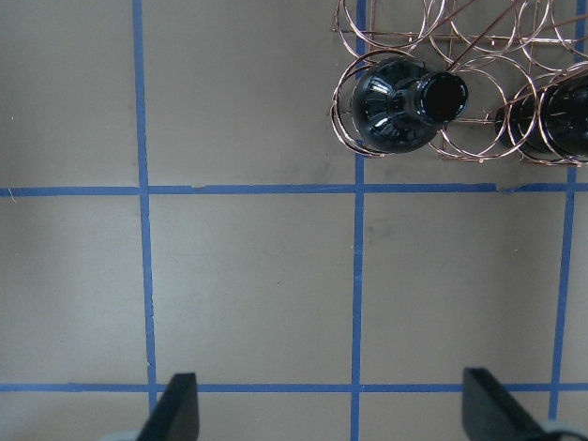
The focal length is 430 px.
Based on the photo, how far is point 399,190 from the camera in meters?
0.483

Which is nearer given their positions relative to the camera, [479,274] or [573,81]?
[573,81]

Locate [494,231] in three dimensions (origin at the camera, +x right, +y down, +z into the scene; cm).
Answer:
(22.6, 1.2, 48.7)

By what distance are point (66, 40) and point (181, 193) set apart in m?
0.206

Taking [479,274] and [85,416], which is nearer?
[479,274]

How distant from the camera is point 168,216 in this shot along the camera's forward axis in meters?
0.494

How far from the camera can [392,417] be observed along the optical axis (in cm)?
52.0

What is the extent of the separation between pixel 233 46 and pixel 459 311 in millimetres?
392

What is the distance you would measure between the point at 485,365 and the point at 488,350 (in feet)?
0.061

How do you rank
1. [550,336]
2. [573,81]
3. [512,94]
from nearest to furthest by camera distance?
[573,81]
[512,94]
[550,336]

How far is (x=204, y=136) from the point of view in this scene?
481 mm

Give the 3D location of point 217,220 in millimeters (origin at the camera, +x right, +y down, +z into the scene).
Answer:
(-87, -1, 493)

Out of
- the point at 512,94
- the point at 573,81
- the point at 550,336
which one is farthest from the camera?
the point at 550,336

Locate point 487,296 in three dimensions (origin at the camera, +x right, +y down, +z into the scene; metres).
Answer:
(0.222, 0.087, 0.497)

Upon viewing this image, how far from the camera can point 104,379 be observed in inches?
20.63

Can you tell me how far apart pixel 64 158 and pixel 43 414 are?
31.5cm

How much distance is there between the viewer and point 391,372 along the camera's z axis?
0.512 m

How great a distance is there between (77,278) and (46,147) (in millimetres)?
153

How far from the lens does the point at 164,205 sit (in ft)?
1.617

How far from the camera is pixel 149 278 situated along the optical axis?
505mm

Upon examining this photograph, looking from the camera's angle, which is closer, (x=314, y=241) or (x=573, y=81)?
(x=573, y=81)

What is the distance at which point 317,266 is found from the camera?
49.8cm

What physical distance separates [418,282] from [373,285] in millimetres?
52
